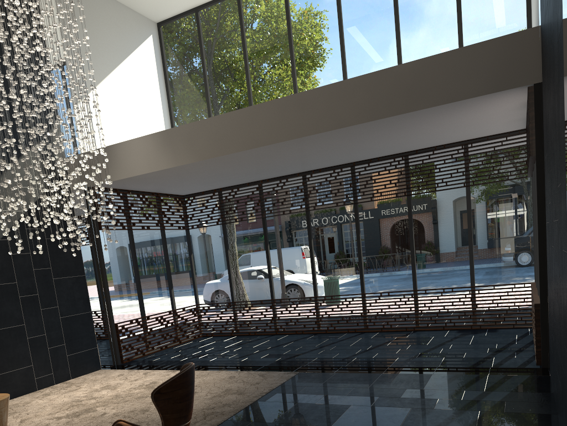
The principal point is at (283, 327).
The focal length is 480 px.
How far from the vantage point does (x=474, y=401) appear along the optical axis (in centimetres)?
420

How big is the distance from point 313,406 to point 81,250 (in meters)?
4.66

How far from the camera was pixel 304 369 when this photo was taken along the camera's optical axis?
6.04 meters

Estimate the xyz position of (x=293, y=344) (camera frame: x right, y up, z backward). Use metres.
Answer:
(0.16, -0.27, -7.79)

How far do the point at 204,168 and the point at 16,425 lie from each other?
4.15 meters

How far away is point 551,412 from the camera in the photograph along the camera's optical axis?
3762 millimetres

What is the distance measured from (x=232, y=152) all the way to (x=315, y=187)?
235cm

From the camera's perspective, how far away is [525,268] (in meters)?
6.96

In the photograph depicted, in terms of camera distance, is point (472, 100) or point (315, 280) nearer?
point (472, 100)

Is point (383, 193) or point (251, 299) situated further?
point (251, 299)

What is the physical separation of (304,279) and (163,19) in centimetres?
545

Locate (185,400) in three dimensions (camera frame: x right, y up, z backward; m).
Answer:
(-0.52, -0.38, -2.53)

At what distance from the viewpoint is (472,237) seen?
7.18 meters

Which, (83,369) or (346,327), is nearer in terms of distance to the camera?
(83,369)

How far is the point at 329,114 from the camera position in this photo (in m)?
5.49

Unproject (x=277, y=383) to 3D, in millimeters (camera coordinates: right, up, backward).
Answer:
(-74, -636, -5522)

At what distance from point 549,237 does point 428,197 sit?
3514 mm

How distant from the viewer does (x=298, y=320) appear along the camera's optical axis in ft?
28.6

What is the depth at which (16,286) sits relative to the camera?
626cm

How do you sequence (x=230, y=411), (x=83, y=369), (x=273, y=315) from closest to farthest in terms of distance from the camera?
(x=230, y=411), (x=83, y=369), (x=273, y=315)

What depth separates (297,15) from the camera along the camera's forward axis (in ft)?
25.4

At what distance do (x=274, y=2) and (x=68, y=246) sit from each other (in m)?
5.21

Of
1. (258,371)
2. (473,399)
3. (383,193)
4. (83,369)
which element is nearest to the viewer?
(473,399)
